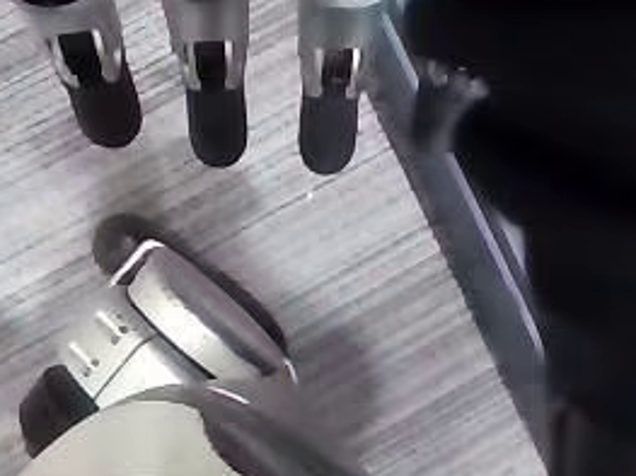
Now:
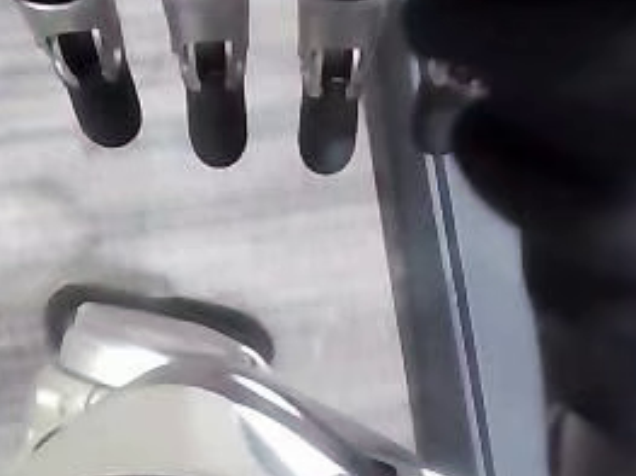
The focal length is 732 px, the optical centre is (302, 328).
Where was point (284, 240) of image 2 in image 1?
hidden
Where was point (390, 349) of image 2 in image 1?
hidden
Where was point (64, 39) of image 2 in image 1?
on the gripper
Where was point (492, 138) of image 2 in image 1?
on the gripper
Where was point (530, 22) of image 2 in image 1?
on the gripper
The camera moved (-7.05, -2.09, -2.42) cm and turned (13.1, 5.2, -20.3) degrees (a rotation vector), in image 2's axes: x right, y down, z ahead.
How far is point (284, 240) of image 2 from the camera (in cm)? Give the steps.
In image 1: hidden, so can't triangulate
Depth ~ 64.8 cm
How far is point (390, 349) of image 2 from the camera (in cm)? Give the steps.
In image 1: hidden, so can't triangulate
Depth ~ 66.8 cm
